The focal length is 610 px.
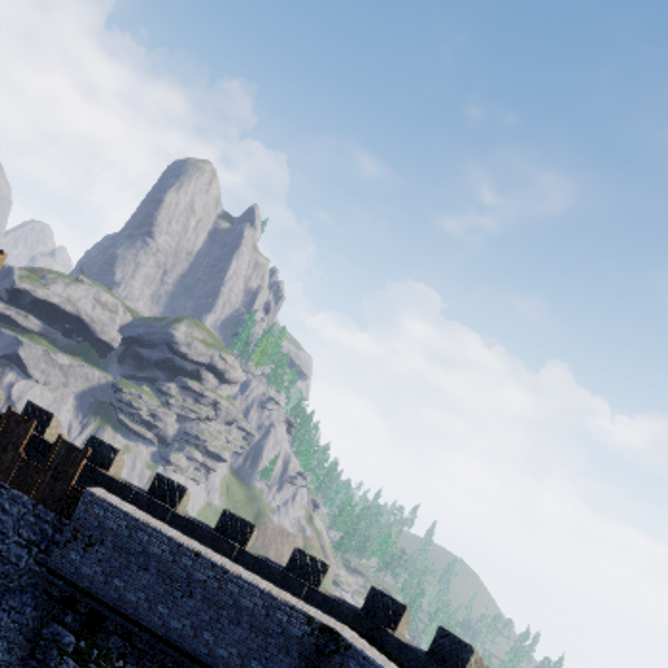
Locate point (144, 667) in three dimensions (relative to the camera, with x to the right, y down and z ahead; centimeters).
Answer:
(-547, 962, 1608)

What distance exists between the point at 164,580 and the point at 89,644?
10.3 ft

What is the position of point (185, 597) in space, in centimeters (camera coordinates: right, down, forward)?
(-424, 747, 1614)

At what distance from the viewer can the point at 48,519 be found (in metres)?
17.2

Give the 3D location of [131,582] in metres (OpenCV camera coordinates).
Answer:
(-5.86, 7.17, 16.26)

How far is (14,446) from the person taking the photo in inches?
700

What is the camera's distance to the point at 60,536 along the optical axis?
1708 cm

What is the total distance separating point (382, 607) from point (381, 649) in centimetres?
134

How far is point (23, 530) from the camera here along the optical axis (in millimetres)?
17138

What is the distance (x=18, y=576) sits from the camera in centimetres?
1677

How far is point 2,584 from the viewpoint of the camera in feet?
54.9

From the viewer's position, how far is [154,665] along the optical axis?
52.8ft

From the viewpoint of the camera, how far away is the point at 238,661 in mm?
15673

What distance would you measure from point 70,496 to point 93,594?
3059 mm

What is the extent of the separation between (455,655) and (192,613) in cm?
789

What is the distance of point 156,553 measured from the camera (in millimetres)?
16469
